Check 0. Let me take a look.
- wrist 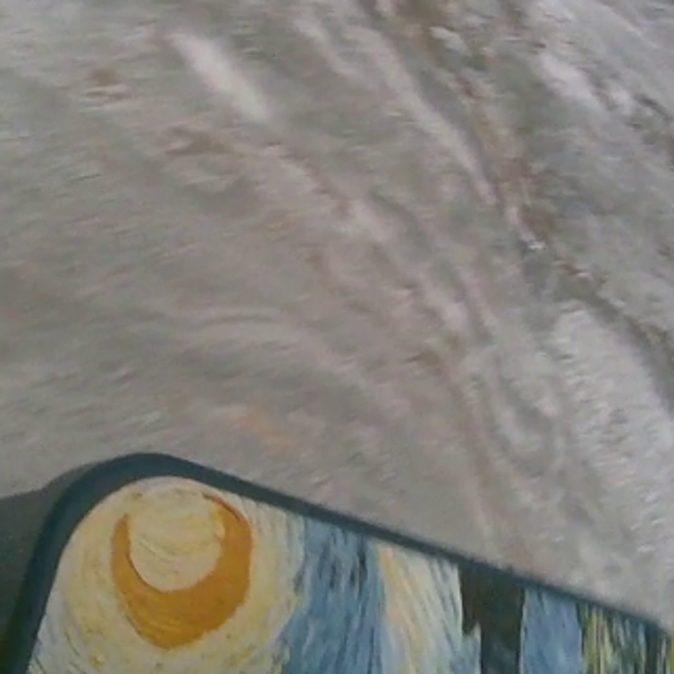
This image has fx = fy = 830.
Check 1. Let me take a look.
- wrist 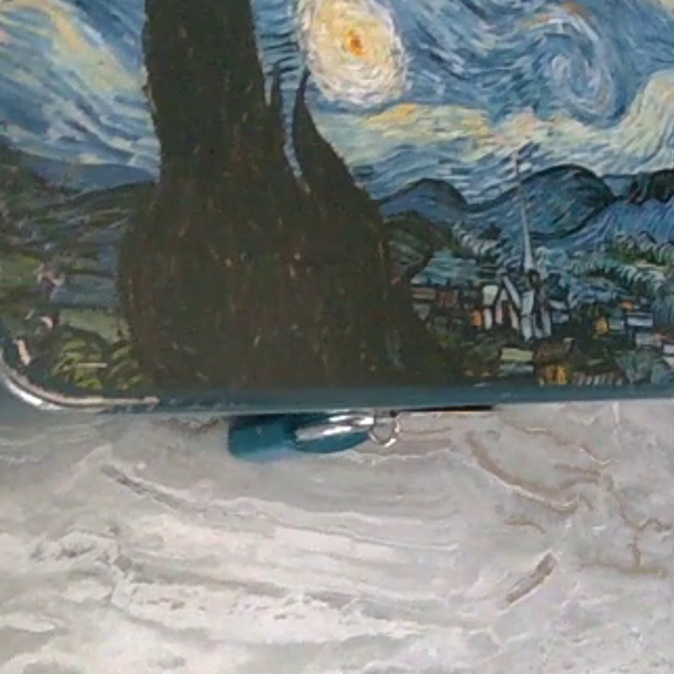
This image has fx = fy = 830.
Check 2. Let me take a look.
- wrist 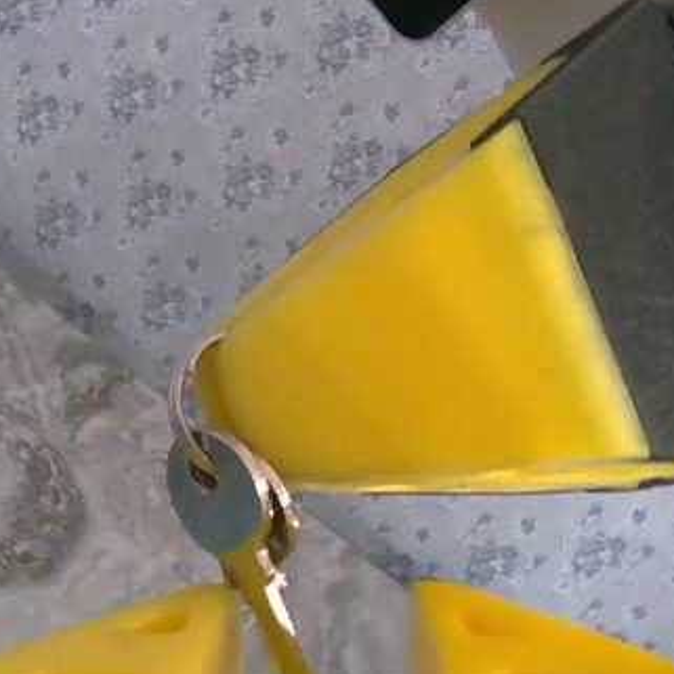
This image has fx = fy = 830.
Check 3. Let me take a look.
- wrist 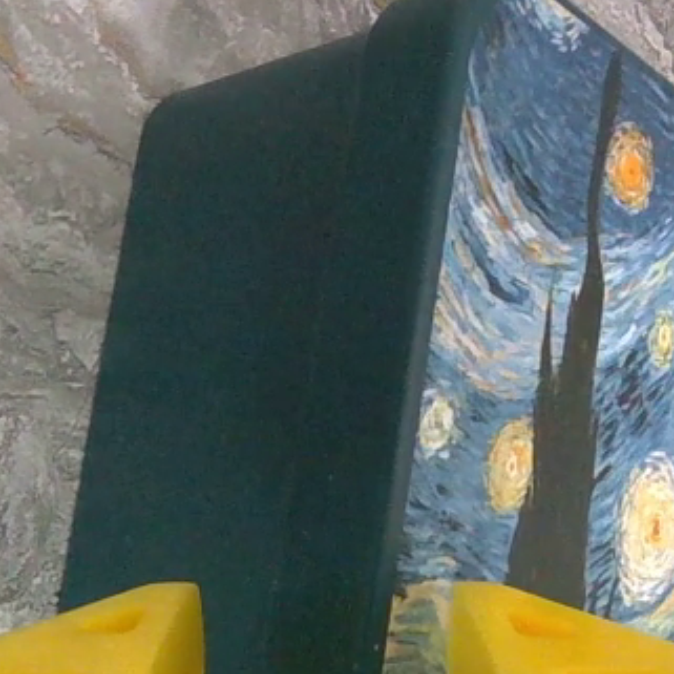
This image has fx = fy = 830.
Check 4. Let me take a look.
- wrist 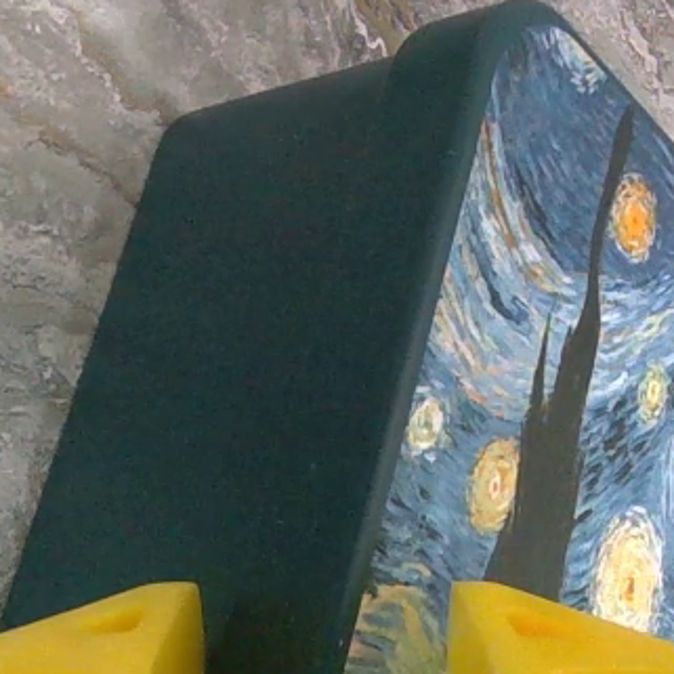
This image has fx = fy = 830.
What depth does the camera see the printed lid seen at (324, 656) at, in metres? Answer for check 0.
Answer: about 0.113 m
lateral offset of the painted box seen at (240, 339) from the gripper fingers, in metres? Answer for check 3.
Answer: left 0.010 m
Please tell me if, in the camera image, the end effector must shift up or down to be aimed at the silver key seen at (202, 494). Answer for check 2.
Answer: up
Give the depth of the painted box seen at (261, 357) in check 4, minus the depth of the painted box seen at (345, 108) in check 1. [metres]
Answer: -0.030 m
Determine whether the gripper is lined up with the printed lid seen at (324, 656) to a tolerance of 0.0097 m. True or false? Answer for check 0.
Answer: false
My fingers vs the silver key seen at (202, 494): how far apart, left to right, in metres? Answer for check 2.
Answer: left 0.012 m
